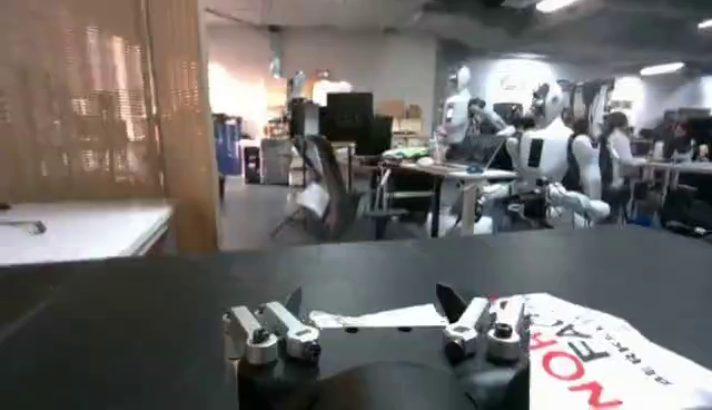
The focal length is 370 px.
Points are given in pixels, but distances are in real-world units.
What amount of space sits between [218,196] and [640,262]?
41.01 inches

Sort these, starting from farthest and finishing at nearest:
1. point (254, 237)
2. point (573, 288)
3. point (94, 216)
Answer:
1. point (254, 237)
2. point (94, 216)
3. point (573, 288)

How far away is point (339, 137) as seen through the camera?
2594 mm

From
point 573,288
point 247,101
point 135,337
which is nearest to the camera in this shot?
point 135,337

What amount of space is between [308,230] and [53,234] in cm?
303.6

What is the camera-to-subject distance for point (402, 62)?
19.383 ft

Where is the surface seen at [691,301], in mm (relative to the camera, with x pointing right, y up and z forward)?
(436, -124, 470)

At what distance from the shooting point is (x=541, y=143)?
6.589ft

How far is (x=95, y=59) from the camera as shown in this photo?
1.203 meters

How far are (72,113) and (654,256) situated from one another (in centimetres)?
161.5

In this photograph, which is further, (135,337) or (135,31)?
(135,31)

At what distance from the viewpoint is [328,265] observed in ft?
1.969

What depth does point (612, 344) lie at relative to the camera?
1.126 ft

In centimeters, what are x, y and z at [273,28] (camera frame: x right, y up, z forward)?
(-124.8, 273.8, 567.1)

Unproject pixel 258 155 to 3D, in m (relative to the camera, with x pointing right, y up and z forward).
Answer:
(-1.546, 0.807, 5.981)

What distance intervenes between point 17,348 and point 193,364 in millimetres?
198

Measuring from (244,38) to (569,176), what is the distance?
5236 millimetres

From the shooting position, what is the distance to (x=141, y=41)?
4.019 feet

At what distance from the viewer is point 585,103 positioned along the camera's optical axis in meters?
2.396

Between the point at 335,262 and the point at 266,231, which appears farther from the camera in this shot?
the point at 266,231

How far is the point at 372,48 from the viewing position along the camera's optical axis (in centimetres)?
584.7

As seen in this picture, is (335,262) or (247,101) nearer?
(335,262)

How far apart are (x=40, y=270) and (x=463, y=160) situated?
200.5 cm
